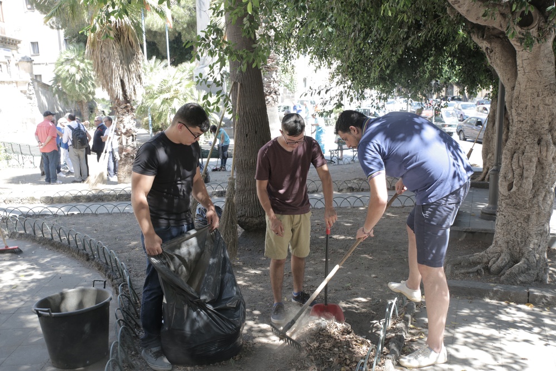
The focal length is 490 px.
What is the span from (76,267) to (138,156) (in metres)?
3.12

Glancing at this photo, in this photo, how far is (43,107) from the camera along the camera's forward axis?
36531mm

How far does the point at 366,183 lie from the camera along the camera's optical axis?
1013 centimetres

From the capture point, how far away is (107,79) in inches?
440

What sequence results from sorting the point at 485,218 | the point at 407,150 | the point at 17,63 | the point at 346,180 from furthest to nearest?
the point at 17,63
the point at 346,180
the point at 485,218
the point at 407,150

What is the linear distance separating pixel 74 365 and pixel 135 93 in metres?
9.30

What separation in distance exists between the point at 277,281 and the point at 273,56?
10.9m

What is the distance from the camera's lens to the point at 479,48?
8.00m

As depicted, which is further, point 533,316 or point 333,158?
point 333,158

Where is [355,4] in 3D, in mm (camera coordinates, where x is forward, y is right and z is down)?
(5922, 940, -2206)

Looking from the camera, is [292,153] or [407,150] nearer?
[407,150]

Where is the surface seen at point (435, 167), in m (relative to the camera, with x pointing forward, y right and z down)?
(3.18, 1.03, -0.12)

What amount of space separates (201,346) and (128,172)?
929 centimetres

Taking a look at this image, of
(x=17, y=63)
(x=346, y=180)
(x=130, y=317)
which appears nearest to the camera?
(x=130, y=317)

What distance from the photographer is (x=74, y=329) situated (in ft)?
10.7

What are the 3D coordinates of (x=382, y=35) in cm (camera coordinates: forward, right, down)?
(652, 140, -201)

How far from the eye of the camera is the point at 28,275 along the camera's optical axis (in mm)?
5586

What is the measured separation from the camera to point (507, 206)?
15.6ft

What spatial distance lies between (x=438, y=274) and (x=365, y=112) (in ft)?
73.9

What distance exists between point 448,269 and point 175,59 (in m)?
34.4

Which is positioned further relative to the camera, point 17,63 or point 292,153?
point 17,63

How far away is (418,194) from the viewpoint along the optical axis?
10.8 ft

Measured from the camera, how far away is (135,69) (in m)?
11.4
